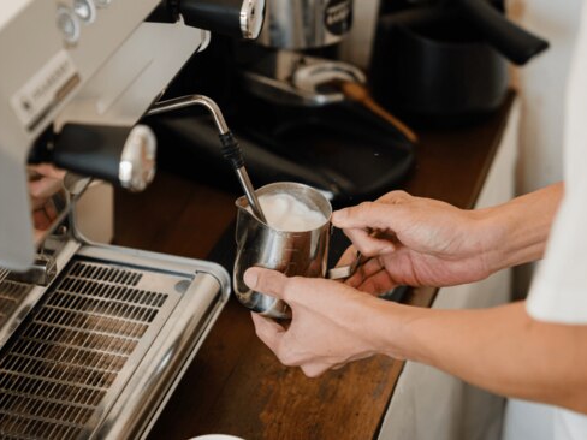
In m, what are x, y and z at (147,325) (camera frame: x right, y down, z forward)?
(-0.13, 0.09, 0.80)

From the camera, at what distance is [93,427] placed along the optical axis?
709mm

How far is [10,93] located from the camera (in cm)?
48

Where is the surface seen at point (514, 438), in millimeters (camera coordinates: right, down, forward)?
(272, 269, 1103)

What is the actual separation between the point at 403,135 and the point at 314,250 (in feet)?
1.60

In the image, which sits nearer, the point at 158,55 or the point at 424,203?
the point at 158,55

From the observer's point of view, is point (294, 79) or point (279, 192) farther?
point (294, 79)

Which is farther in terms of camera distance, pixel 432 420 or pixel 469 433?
pixel 469 433

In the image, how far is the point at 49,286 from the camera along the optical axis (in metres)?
0.83

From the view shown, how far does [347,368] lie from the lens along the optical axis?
902 mm

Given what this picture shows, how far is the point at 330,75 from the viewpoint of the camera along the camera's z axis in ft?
4.23

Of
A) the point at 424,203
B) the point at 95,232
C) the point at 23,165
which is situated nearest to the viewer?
the point at 23,165

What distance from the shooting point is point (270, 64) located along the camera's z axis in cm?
127

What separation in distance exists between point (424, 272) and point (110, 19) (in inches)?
18.1

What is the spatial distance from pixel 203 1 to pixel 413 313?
0.93 ft

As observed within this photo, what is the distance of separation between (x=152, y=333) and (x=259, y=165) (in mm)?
344

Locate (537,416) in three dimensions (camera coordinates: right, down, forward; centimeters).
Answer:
(29, 23, 106)

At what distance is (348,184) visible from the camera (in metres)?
1.07

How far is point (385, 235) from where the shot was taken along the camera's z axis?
2.85ft

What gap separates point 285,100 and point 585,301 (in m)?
0.74

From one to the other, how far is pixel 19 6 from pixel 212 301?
39 centimetres

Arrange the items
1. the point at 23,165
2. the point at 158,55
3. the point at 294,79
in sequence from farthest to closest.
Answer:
the point at 294,79 → the point at 158,55 → the point at 23,165

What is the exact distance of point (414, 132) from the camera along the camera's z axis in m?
1.31
